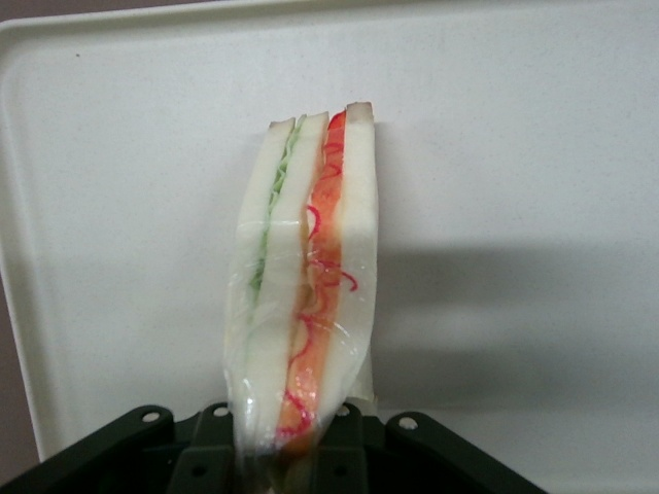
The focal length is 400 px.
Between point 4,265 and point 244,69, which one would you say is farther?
point 4,265

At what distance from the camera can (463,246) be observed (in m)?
0.20

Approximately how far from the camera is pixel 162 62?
7.68 inches

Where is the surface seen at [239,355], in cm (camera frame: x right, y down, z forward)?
(-2.7, 3.0, 11.6)

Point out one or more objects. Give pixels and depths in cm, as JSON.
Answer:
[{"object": "tray", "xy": [535, 154], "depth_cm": 19.2}, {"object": "sandwich", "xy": [305, 278], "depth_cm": 12.5}]

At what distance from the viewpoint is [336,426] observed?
0.11 m

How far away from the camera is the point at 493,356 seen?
21.1 cm

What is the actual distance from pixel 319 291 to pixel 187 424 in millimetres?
53

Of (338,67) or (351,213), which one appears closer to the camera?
(351,213)

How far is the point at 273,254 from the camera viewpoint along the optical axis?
0.13 metres

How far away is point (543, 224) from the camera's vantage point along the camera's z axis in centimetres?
19.8

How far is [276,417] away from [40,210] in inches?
7.46

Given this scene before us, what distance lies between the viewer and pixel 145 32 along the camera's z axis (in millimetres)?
193

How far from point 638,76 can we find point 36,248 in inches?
12.38

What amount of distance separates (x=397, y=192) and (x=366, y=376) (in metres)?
0.10

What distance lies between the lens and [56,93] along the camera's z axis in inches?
7.92

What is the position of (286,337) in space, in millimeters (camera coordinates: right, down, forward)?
(-13, 24, 115)

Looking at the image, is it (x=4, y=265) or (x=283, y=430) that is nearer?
(x=283, y=430)
